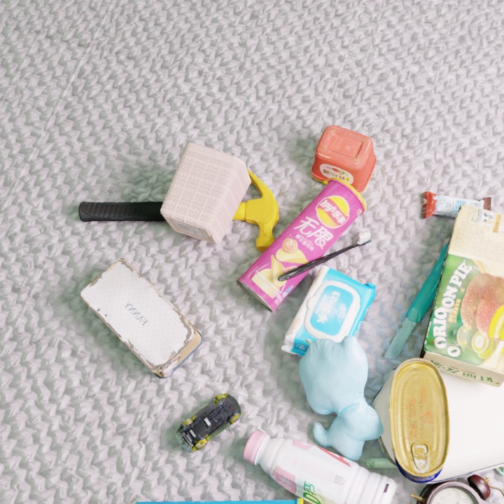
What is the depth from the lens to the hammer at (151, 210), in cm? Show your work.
Edge pixels: (79, 203), (273, 235)
Physical span parallel to the image plane ≈ 29.8 cm
Span in the image = sqrt((273 - 79)^2 + (235 - 203)^2) = 197 px
Focal length ≈ 640 px
Distance from the camera = focal length * physical span / span in the image = 640 * 29.8 / 197 = 96.8 cm
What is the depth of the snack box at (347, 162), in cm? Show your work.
Edge pixels: (315, 149), (374, 166)
Physical span parallel to the image plane ≈ 9.4 cm
Span in the image = sqrt((374 - 315)^2 + (166 - 149)^2) = 61 px
Distance from the camera = focal length * physical span / span in the image = 640 * 9.4 / 61 = 98.6 cm
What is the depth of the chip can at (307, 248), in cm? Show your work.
Edge pixels: (352, 188), (254, 297)
Physical span parallel to the image plane ≈ 21.4 cm
Span in the image = sqrt((352 - 254)^2 + (297 - 188)^2) = 147 px
Distance from the camera = focal length * physical span / span in the image = 640 * 21.4 / 147 = 93.2 cm
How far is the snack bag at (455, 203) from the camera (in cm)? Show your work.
Edge pixels: (422, 204), (491, 204)
Physical span parallel to the image plane ≈ 10.5 cm
Span in the image = 491 - 422 = 69 px
Distance from the camera = focal length * physical span / span in the image = 640 * 10.5 / 69 = 97.4 cm
